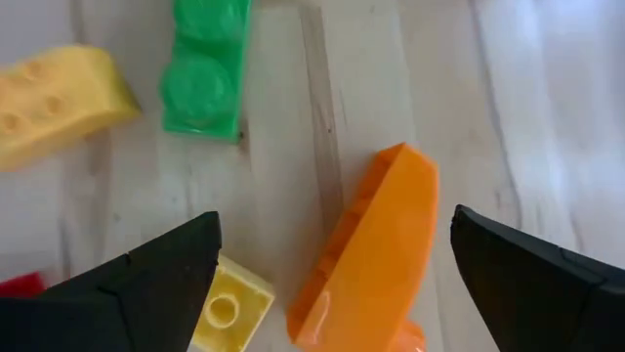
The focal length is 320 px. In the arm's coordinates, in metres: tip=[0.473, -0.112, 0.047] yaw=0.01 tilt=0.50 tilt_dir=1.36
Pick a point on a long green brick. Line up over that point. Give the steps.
Long green brick: at (203, 75)
Going straight down, the gripper lands at: (318, 222)
Offset right in the picture ≈ -0.052 m
Offset up in the picture ≈ 0.059 m
Picture right, in the arm's axes = (cos(yaw), sin(yaw)) = (cos(0.01), sin(0.01)) = (1.000, 0.010)
Picture up, in the arm's axes = (-sin(yaw), cos(yaw)) = (-0.010, 1.000)
Move = offset right × picture right + offset up × picture up = -0.052 × (1.000, 0.010) + 0.059 × (-0.010, 1.000) = (-0.053, 0.058) m
Target = tip + move = (0.473, -0.112) + (-0.053, 0.058) = (0.420, -0.054) m
Distance to move = √((-0.053)² + 0.058²) = 0.079 m
Lined up before moving (within 0.02 m)? 0.079 ≥ 0.02, so no
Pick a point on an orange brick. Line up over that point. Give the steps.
Orange brick: at (371, 251)
Going straight down, the gripper lands at: (318, 222)
Offset right in the picture ≈ 0.019 m
Offset up in the picture ≈ -0.012 m
Picture right, in the arm's axes = (cos(yaw), sin(yaw)) = (cos(0.01), sin(0.01)) = (1.000, 0.010)
Picture up, in the arm's axes = (-sin(yaw), cos(yaw)) = (-0.010, 1.000)
Move = offset right × picture right + offset up × picture up = 0.019 × (1.000, 0.010) + (-0.012) × (-0.010, 1.000) = (0.019, -0.012) m
Target = tip + move = (0.473, -0.112) + (0.019, -0.012) = (0.492, -0.124) m
Distance to move = √(0.019² + (-0.012)²) = 0.022 m
Lined up before moving (within 0.02 m)? 0.022 ≥ 0.02, so no
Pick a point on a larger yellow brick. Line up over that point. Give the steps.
Larger yellow brick: at (59, 93)
Going straight down, the gripper lands at: (318, 222)
Offset right in the picture ≈ -0.114 m
Offset up in the picture ≈ 0.053 m
Picture right, in the arm's axes = (cos(yaw), sin(yaw)) = (cos(0.01), sin(0.01)) = (1.000, 0.010)
Picture up, in the arm's axes = (-sin(yaw), cos(yaw)) = (-0.010, 1.000)
Move = offset right × picture right + offset up × picture up = -0.114 × (1.000, 0.010) + 0.053 × (-0.010, 1.000) = (-0.115, 0.052) m
Target = tip + move = (0.473, -0.112) + (-0.115, 0.052) = (0.358, -0.060) m
Distance to move = √((-0.115)² + 0.052²) = 0.126 m
Lined up before moving (within 0.02 m)? 0.126 ≥ 0.02, so no
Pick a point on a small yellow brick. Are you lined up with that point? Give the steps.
Small yellow brick: at (227, 310)
Going straight down, the gripper lands at: (318, 222)
Offset right in the picture ≈ -0.042 m
Offset up in the picture ≈ -0.038 m
Picture right, in the arm's axes = (cos(yaw), sin(yaw)) = (cos(0.01), sin(0.01)) = (1.000, 0.010)
Picture up, in the arm's axes = (-sin(yaw), cos(yaw)) = (-0.010, 1.000)
Move = offset right × picture right + offset up × picture up = -0.042 × (1.000, 0.010) + (-0.038) × (-0.010, 1.000) = (-0.042, -0.038) m
Target = tip + move = (0.473, -0.112) + (-0.042, -0.038) = (0.431, -0.150) m
Distance to move = √((-0.042)² + (-0.038)²) = 0.057 m
Lined up (within 0.02 m)? 0.057 ≥ 0.02, so no
